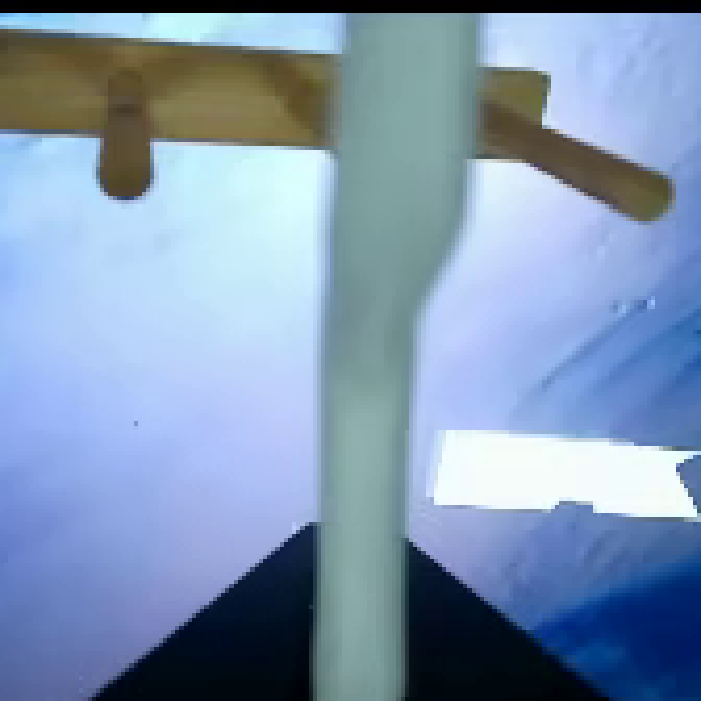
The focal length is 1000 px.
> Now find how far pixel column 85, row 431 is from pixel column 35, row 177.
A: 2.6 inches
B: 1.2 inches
A
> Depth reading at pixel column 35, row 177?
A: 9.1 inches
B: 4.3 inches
A
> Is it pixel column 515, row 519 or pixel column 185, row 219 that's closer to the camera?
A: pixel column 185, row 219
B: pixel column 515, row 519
A
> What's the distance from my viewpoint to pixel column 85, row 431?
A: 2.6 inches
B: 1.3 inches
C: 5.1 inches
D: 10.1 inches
D
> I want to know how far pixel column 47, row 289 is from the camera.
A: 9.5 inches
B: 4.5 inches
A
